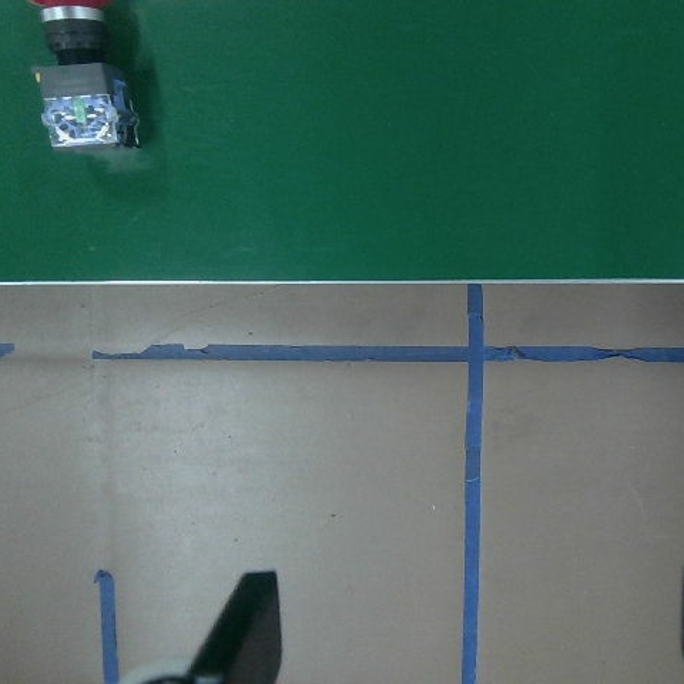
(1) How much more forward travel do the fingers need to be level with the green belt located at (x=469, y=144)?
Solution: 0.210 metres.
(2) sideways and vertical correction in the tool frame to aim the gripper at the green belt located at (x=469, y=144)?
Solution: 0.010 metres right, then 0.141 metres up.
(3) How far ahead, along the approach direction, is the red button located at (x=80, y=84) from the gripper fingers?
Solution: 0.189 metres.
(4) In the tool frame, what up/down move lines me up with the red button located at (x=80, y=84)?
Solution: 0.167 metres up.
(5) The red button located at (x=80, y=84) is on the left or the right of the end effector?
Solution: Left.
